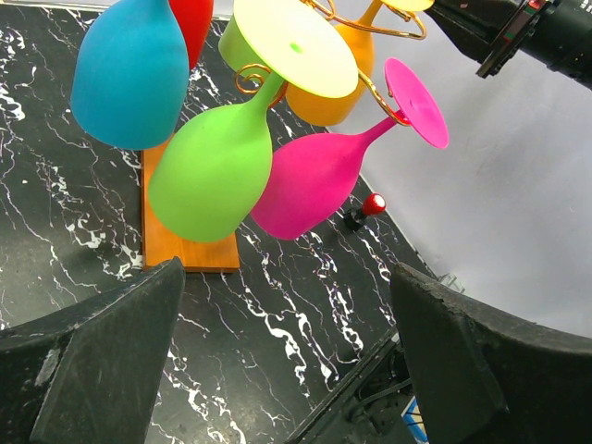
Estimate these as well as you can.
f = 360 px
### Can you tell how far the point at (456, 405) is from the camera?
Around 9.0 cm

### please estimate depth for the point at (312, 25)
Around 20.3 cm

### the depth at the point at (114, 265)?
Around 41.6 cm

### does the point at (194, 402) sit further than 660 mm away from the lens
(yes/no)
No

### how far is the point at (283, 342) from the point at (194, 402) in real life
Around 13.7 cm

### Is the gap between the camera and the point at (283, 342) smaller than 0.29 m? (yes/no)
No

